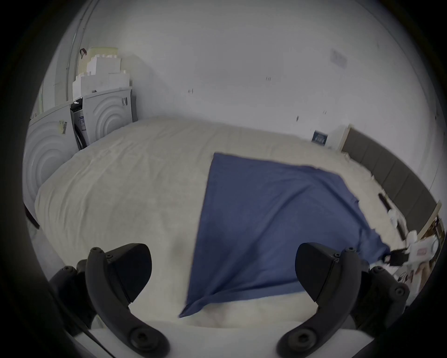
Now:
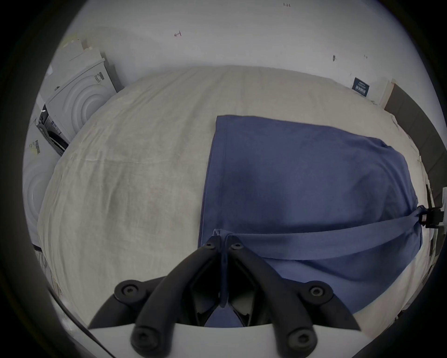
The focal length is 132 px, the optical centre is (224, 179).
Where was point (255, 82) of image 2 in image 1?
[235, 138]
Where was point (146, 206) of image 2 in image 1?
[181, 178]
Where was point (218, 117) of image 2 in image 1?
[214, 152]
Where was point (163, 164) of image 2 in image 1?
[189, 166]
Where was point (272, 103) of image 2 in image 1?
[241, 149]
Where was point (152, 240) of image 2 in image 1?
[185, 188]
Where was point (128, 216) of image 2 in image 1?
[171, 181]
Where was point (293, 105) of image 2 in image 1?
[253, 151]
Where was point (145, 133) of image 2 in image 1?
[175, 153]
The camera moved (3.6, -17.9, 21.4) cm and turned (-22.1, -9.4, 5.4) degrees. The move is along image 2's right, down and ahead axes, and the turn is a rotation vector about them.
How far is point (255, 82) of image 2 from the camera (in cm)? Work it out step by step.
Same point in image 1: (235, 138)
Lens distortion: too large to triangulate
Depth ≈ 35.0 cm
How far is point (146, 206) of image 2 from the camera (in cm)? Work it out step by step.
Same point in image 1: (181, 178)
Lens distortion: too large to triangulate
Depth ≈ 15.7 cm
